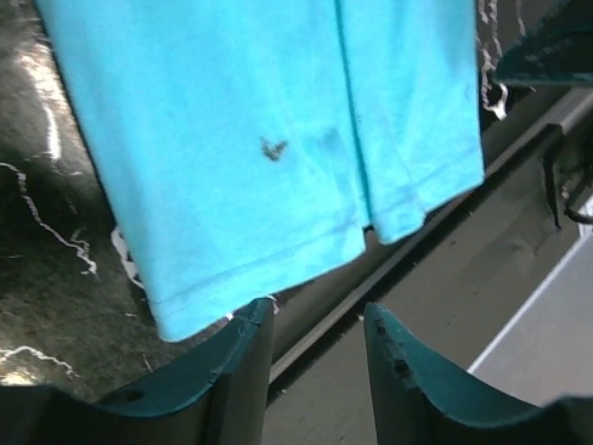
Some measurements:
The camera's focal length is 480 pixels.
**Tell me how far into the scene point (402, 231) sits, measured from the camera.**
around 25.9 cm

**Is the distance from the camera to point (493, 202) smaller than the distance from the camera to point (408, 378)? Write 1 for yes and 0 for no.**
0

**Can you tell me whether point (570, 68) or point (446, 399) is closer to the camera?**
point (446, 399)

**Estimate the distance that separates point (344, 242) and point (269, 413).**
around 10.3 cm

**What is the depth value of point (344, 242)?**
around 24.5 cm

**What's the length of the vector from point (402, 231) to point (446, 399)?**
around 19.2 cm

